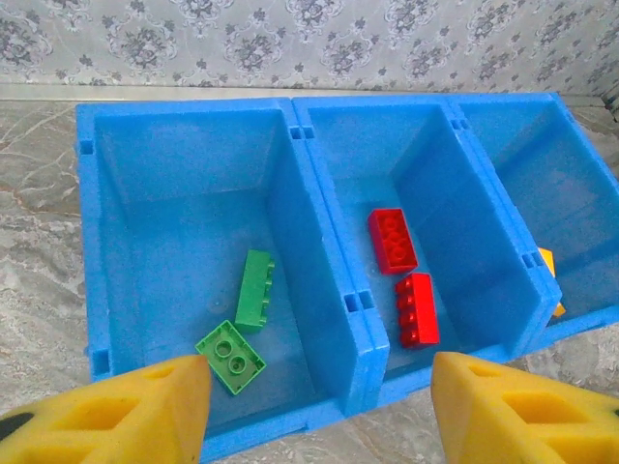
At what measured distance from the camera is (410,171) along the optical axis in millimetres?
396

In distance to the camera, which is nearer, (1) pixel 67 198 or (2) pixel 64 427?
(2) pixel 64 427

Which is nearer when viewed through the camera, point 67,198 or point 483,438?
point 483,438

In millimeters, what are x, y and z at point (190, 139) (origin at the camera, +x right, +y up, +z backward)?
(-97, 72, -295)

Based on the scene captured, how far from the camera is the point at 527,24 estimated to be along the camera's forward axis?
48.8cm

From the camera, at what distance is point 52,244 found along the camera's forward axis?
315 mm

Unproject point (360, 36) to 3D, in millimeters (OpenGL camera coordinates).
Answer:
(54, 230, -442)

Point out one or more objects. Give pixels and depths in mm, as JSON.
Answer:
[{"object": "blue three-part bin", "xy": [184, 104], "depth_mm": 273}]

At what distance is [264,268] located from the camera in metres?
0.316

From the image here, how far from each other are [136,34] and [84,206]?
241mm

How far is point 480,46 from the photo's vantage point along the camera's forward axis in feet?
1.649

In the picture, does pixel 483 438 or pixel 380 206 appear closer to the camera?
pixel 483 438

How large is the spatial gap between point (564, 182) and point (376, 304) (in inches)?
9.47

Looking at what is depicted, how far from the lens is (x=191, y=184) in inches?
13.63

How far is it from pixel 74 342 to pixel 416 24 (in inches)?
18.76

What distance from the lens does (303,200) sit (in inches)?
10.86

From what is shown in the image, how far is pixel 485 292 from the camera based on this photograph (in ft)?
1.048

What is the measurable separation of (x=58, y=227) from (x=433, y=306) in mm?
335
